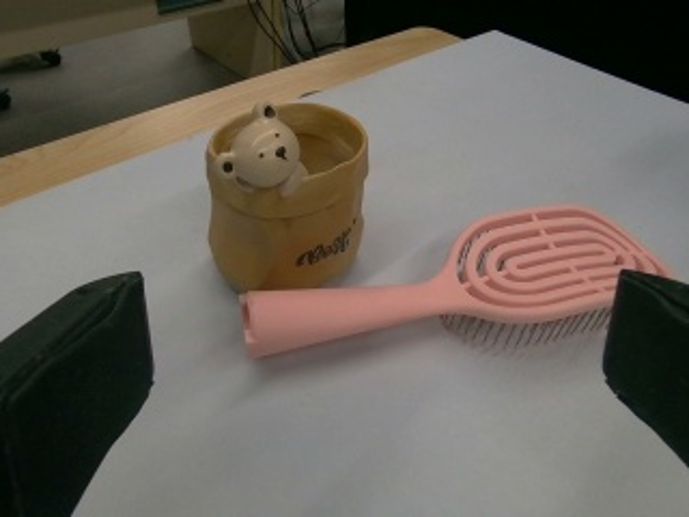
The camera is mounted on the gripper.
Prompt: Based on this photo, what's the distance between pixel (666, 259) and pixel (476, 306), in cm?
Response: About 15.6cm.

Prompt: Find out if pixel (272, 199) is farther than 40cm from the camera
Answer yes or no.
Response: No

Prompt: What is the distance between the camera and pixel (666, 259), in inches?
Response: I'd estimate 11.6in.

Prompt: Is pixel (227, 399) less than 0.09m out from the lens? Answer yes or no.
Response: No

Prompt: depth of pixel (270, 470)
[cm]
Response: I'd say 19.0cm.

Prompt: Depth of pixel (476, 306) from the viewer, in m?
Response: About 0.223m.

